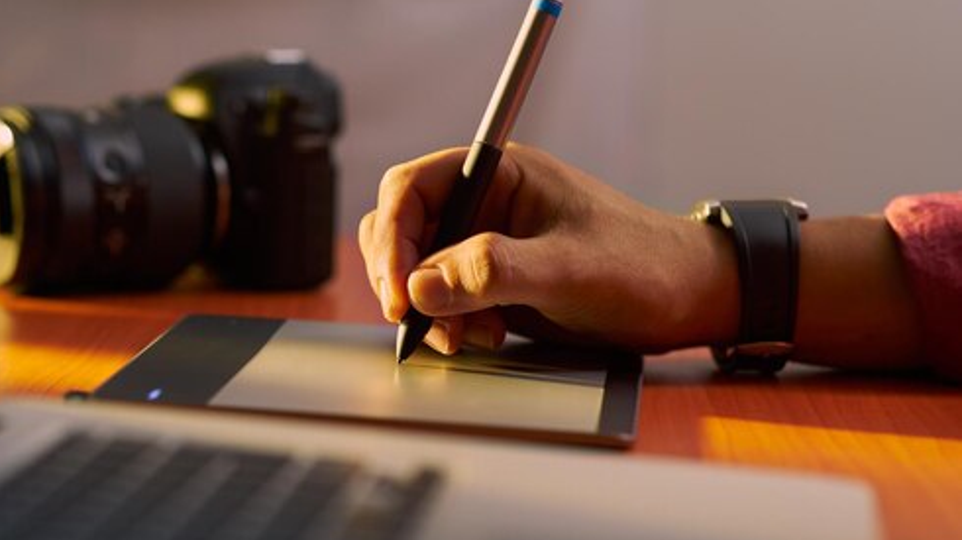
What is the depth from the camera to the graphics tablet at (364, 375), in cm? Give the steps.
Edges: (136, 354), (637, 399)
Real span parallel to the image plane ~ 23.3 cm
Span in pixels = sqrt((637 - 136)**2 + (399 - 354)**2) = 503 px
Focal length ~ 1530 px
Distance = focal length * real span / span in pixels = 1530 * 23.3 / 503 = 70.9 cm
